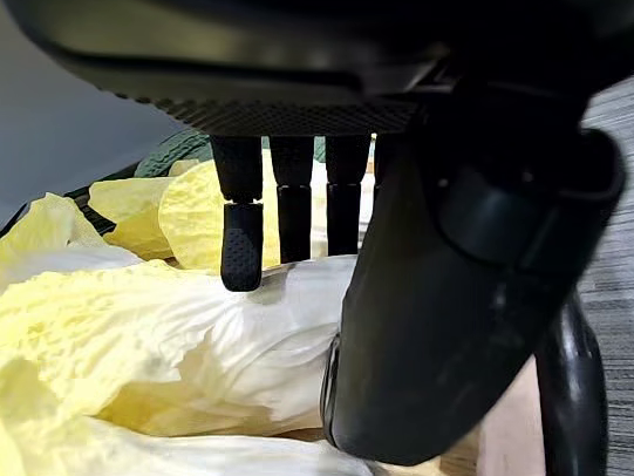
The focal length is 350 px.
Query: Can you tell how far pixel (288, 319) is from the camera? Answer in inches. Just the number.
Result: 5.3
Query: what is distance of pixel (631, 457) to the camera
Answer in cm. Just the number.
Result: 60.8
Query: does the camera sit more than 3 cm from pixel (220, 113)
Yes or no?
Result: yes
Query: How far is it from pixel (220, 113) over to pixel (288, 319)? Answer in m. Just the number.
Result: 0.088
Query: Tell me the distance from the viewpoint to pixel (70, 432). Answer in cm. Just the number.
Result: 12.9
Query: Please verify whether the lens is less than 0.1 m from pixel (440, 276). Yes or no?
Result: yes
